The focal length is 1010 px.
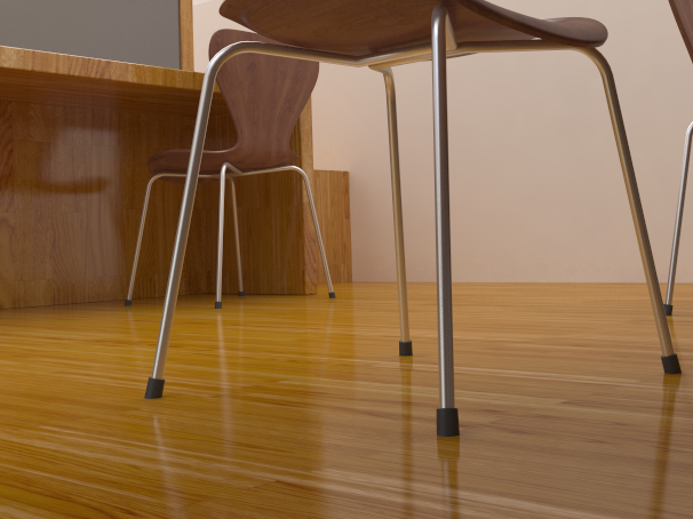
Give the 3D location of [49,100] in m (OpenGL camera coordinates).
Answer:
(-0.80, 0.43, -2.71)

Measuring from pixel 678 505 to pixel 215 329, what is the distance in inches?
52.2

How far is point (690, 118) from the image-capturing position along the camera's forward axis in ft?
9.64

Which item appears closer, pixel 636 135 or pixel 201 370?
pixel 201 370

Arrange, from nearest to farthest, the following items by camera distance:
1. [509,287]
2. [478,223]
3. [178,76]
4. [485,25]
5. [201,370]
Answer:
[485,25]
[201,370]
[178,76]
[509,287]
[478,223]

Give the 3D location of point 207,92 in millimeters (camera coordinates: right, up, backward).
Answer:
(-143, 172, -1032)

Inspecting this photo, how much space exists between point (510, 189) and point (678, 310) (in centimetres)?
144

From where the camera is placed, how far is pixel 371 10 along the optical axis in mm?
928

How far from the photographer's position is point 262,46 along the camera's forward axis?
1048 mm

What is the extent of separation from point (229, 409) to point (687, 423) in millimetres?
395

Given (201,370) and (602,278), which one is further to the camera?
(602,278)

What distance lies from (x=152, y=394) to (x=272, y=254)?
200 cm

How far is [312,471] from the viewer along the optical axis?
675 mm

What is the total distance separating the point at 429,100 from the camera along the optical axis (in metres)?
3.55

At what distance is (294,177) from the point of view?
2939 mm

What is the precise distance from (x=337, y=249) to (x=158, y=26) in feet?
3.56

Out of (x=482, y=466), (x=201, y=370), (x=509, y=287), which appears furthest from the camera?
(x=509, y=287)

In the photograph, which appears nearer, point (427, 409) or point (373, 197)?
point (427, 409)

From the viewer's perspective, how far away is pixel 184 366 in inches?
50.5

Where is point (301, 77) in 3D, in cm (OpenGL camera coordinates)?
(-12, 49, -267)

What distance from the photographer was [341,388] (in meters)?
1.05

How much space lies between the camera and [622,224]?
3.09 metres

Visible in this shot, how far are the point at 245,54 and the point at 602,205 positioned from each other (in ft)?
4.14
